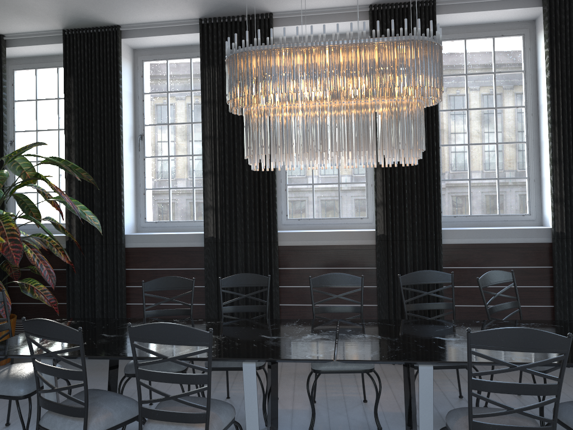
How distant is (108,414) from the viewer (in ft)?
8.19

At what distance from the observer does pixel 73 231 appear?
5.01 m

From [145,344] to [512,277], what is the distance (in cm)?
266

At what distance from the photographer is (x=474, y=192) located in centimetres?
486

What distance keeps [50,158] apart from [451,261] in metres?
3.64

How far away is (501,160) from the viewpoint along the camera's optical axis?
15.8 ft

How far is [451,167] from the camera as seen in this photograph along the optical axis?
4896mm

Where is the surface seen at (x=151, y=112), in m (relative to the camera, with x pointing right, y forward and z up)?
(-1.45, 5.36, 0.89)

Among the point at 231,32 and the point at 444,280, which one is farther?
the point at 231,32

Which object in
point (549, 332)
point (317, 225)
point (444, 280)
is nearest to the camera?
point (549, 332)

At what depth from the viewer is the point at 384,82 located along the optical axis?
267 cm

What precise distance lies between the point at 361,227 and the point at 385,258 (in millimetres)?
523

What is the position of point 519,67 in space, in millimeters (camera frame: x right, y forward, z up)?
(2261, 4823, 1241)

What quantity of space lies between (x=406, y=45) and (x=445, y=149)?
2464mm

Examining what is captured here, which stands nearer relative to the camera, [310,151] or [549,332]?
[549,332]

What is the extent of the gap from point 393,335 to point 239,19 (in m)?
3.32

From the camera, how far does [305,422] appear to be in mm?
3351

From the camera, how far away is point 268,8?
4.61 m

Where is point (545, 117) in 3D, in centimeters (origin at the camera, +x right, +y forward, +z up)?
(240, 458, 72)

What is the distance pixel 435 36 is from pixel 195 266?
3.19 m

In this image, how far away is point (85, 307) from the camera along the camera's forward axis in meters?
4.94

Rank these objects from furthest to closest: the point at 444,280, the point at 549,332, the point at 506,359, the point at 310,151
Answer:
1. the point at 444,280
2. the point at 310,151
3. the point at 506,359
4. the point at 549,332
